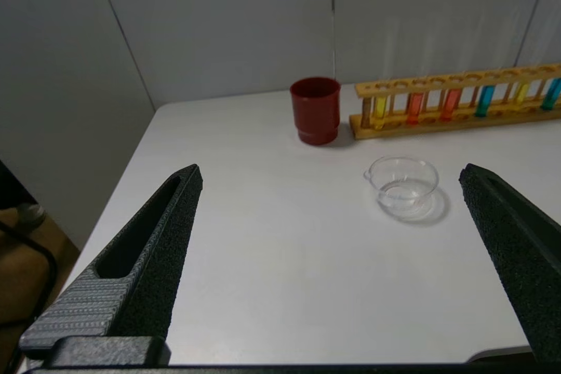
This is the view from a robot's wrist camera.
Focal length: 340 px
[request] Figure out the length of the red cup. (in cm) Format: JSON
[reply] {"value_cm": 11.4}
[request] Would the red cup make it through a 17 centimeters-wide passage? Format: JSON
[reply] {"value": true}
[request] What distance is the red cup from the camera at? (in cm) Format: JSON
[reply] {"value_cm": 51.2}
